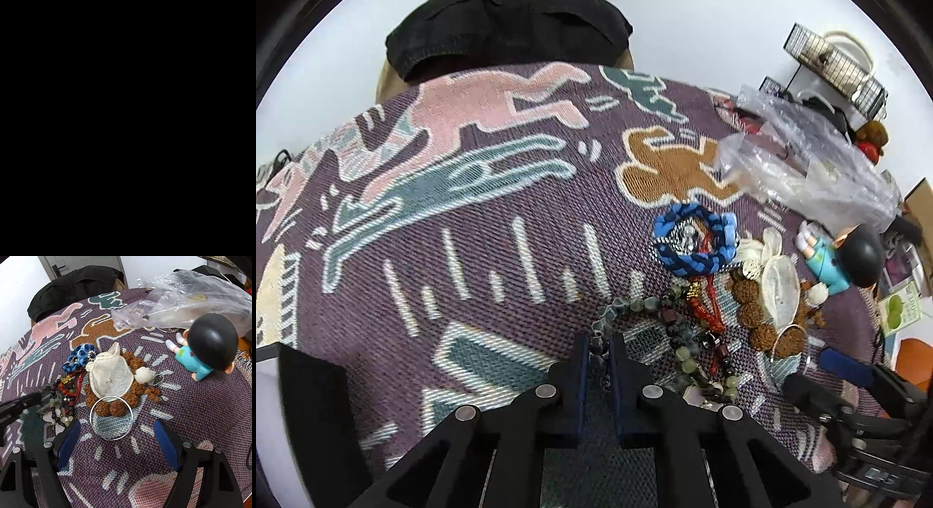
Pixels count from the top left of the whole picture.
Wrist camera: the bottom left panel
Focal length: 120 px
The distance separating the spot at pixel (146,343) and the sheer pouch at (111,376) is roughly 9.1 cm.
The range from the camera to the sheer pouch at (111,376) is 14.4 cm.
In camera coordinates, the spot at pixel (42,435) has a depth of 13.5 cm.
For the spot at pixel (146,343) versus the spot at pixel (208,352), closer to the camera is the spot at pixel (208,352).
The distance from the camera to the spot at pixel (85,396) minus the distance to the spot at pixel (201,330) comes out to 6.8 cm.
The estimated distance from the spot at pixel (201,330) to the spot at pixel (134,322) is 10.9 cm.
